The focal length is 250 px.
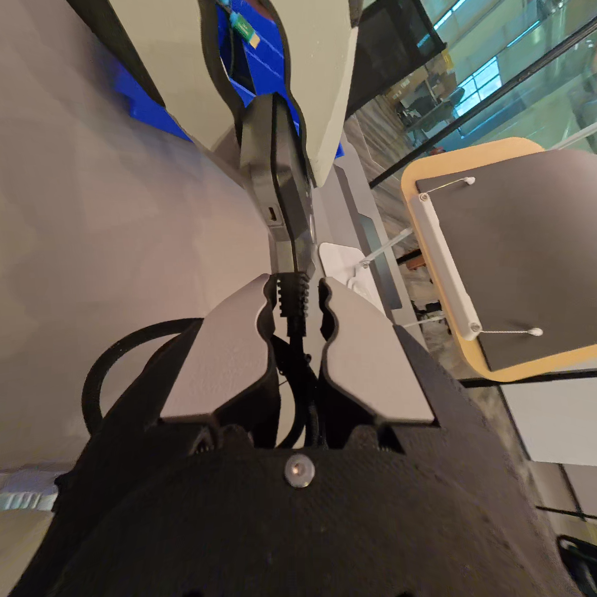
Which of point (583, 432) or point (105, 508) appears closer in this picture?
point (105, 508)

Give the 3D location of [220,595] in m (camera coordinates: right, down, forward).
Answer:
(-0.011, 0.043, 0.036)

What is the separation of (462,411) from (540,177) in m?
0.50

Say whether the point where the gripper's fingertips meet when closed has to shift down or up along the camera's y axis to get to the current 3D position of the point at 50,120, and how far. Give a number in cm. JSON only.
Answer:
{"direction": "up", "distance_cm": 14.9}

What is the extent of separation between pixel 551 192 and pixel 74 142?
23.73 inches

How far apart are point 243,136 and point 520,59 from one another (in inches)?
258.04

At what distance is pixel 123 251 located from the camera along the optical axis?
230 millimetres

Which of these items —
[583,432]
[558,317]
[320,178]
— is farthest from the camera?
[583,432]

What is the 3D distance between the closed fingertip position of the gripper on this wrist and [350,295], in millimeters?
42

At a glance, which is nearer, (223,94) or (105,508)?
(105,508)

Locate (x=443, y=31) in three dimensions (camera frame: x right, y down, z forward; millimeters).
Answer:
(2656, -4888, 4586)

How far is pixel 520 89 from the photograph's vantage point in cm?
412.2

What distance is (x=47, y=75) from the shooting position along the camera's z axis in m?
0.23

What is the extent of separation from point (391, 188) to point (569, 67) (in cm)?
347.6

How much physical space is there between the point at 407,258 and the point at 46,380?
85.96 inches

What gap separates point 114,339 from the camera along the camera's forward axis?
204 mm

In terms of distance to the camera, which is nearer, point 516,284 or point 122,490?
point 122,490

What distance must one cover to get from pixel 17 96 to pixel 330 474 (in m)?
0.36

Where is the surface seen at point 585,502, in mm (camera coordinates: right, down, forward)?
(4068, 2895, 3552)

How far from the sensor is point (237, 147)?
104 millimetres

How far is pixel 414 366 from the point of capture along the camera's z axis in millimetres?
77

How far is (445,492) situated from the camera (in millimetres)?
47

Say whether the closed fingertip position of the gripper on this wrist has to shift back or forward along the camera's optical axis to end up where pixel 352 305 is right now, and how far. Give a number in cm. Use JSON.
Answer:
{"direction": "back", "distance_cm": 4.0}

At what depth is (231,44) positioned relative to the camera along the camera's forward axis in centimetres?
35.8

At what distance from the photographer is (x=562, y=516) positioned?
3502 millimetres

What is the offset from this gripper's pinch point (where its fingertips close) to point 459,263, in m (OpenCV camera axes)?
(0.223, -0.038, 0.204)

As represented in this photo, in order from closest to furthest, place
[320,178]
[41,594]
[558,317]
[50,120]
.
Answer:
[41,594]
[320,178]
[50,120]
[558,317]
